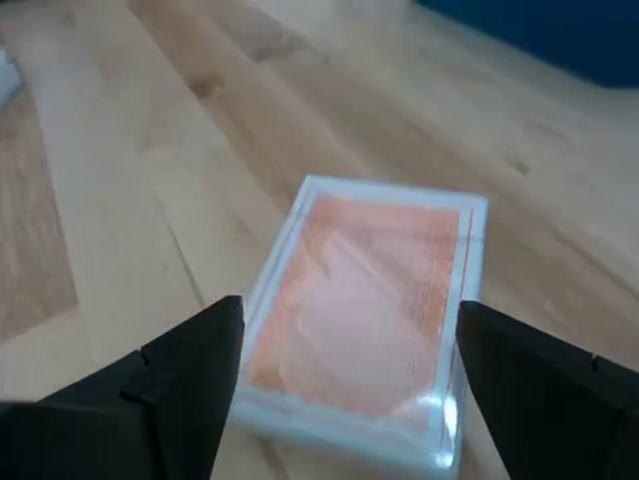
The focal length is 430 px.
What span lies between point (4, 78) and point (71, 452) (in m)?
0.33

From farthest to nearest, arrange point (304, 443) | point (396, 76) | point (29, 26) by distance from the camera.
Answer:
point (29, 26) → point (396, 76) → point (304, 443)

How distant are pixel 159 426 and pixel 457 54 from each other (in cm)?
24.7

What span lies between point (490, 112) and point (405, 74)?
0.180 ft

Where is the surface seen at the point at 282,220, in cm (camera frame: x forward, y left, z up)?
(18.0, 1.5, 0.8)

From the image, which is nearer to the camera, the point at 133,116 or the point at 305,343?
the point at 305,343

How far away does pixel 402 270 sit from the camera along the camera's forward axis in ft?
0.47

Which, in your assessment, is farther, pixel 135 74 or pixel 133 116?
pixel 135 74

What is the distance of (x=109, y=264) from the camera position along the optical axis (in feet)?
0.58

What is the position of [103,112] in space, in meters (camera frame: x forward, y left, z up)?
(0.253, 0.128, 0.075)

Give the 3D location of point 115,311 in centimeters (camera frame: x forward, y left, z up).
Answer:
(16.1, 7.7, -2.7)

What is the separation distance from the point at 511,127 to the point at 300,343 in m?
0.14

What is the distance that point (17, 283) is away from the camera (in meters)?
0.18

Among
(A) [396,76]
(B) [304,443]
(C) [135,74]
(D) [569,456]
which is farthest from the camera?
(C) [135,74]

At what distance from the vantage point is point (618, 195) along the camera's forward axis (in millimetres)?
167

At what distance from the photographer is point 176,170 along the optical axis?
211 millimetres

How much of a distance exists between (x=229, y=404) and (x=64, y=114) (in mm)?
242

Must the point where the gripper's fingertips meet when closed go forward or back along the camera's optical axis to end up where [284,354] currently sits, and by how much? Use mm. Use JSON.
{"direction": "forward", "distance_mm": 22}

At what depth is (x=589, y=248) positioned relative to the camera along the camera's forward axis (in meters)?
0.15

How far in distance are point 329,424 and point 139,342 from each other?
0.08m

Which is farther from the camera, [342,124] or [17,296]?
[342,124]

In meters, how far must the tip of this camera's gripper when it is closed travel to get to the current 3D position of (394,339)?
0.03

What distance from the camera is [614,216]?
16.1 cm

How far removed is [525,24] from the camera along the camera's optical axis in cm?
22.5

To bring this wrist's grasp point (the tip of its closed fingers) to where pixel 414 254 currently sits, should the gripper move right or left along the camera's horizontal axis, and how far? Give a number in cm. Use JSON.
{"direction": "right", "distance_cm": 2.4}

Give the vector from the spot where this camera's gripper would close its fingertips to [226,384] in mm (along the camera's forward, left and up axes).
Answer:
(-17, 28, -12)

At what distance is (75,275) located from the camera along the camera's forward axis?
0.17m
